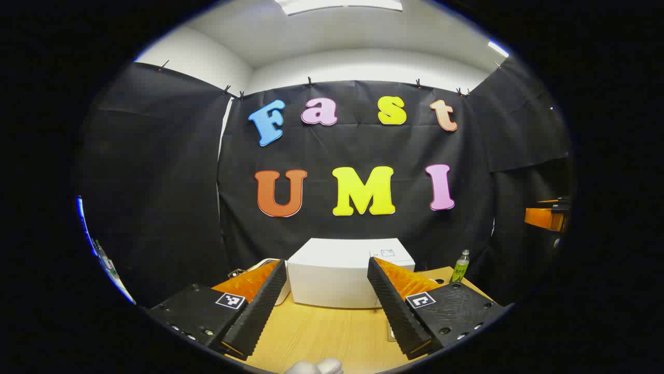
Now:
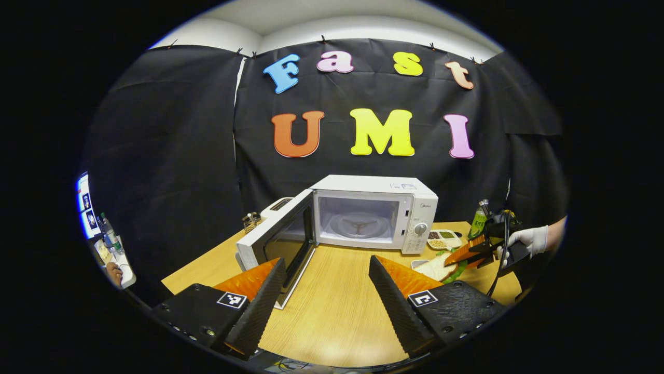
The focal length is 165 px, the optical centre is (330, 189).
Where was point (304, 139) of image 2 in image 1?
[287, 199]
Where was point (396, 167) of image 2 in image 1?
[378, 225]
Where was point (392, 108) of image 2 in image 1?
[374, 165]
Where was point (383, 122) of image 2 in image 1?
[364, 182]
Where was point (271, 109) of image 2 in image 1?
[255, 163]
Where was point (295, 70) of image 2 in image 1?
[280, 120]
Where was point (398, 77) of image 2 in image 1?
[381, 128]
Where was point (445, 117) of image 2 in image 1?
[426, 169]
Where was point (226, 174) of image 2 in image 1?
[209, 225]
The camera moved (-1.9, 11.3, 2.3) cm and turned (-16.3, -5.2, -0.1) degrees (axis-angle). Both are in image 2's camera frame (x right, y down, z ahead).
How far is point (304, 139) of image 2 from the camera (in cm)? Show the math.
Same point in image 1: (287, 199)
Lens distortion: too large to triangulate
Estimated depth: about 88.4 cm
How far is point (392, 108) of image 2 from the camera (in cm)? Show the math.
Same point in image 1: (374, 165)
Lens distortion: too large to triangulate
Estimated depth: about 78.7 cm
